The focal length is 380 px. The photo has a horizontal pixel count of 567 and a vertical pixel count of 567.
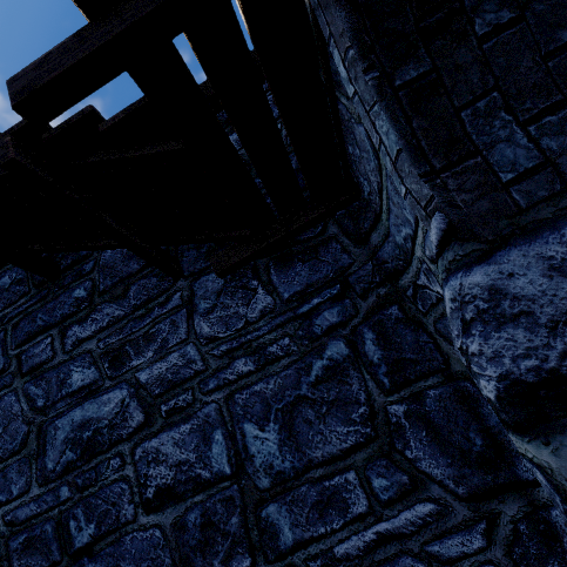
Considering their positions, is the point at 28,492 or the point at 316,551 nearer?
the point at 316,551

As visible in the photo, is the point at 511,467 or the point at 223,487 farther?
the point at 223,487

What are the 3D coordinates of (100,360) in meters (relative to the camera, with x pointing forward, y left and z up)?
(3.55, 1.74, -0.75)

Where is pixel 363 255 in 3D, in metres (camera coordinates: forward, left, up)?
(3.07, -0.65, 0.22)

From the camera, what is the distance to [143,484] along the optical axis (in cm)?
301

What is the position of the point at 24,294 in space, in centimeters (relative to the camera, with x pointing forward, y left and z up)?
(412, 282, -13)

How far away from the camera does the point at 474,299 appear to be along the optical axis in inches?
51.3

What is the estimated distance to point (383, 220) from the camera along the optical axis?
2.71 m

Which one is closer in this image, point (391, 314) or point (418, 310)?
point (418, 310)

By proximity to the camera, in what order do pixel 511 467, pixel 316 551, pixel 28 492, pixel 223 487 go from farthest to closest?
pixel 28 492 > pixel 223 487 > pixel 316 551 > pixel 511 467

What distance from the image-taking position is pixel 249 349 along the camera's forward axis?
316cm

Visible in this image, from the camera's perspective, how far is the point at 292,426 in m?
2.83

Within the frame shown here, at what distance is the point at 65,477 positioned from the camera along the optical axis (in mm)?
3230

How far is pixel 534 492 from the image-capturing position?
6.99 ft

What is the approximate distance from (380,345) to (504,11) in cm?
206

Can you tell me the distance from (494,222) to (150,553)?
3.28 m

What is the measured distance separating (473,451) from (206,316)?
234cm

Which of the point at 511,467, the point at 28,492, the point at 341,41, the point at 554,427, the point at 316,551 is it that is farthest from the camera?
the point at 28,492

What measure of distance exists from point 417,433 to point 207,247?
2.44 meters

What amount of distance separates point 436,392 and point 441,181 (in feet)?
5.64

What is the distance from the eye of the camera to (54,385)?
11.8 feet

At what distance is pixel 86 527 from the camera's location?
3.01m

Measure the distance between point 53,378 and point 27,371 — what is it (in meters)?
0.35
